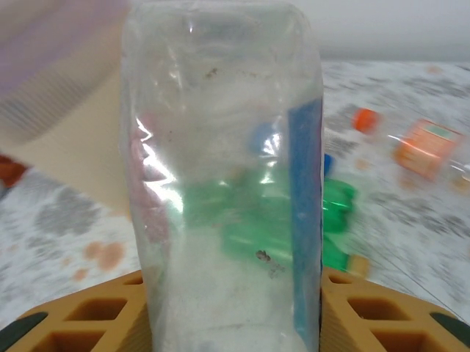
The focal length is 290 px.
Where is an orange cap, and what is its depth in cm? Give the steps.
Pixel: (366, 119)
Endpoints: (355, 116), (376, 125)
Apparent span = √((376 − 355)² + (125 − 116)²) = 23 px
Actual span ≈ 2.8 cm
Depth = focal length × actual span ÷ apparent span = 290 × 2.8 ÷ 23 = 35.3 cm
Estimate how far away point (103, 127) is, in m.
0.333
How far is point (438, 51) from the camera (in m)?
0.462
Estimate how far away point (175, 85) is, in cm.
5.9
